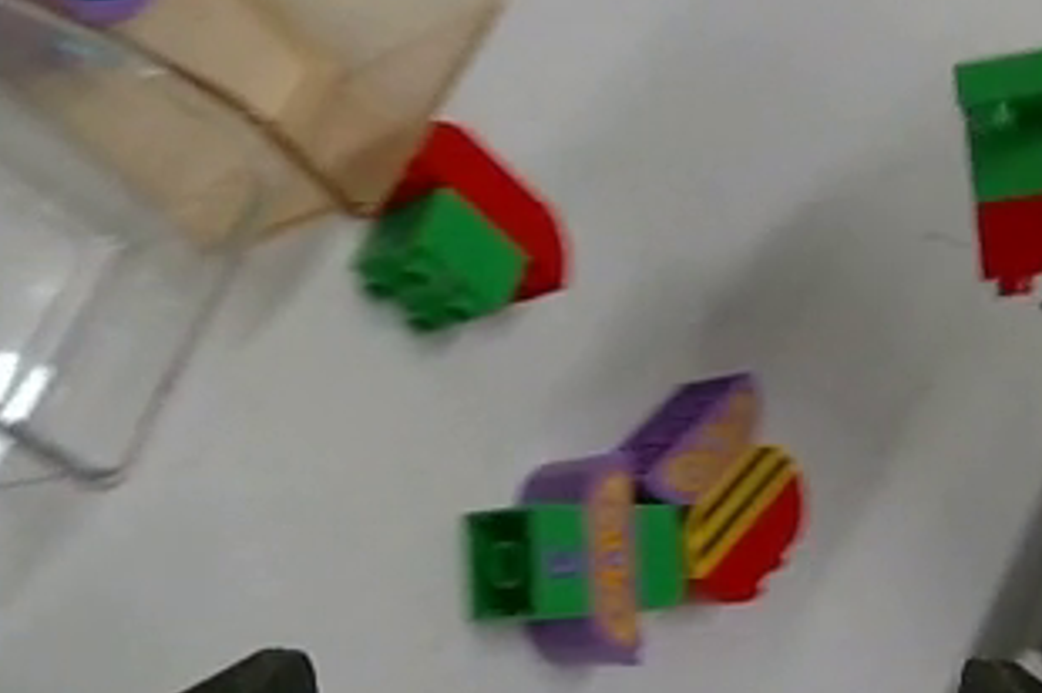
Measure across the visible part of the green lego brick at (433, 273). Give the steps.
Physical span ≈ 3.4 cm
Opposite edges: (403, 309), (483, 218)
Span in pixels = √((483 - 403)² + (309 - 218)²) = 121 px
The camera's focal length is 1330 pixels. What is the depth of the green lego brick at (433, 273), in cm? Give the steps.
Distance = focal length · physical span / span in pixels = 1330 · 3.4 / 121 = 37.4 cm
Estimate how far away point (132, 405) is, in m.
0.315
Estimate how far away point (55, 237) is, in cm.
30.3
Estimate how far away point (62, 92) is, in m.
0.306
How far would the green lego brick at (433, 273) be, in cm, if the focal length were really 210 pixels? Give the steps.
Distance = focal length · physical span / span in pixels = 210 · 3.4 / 121 = 5.9 cm
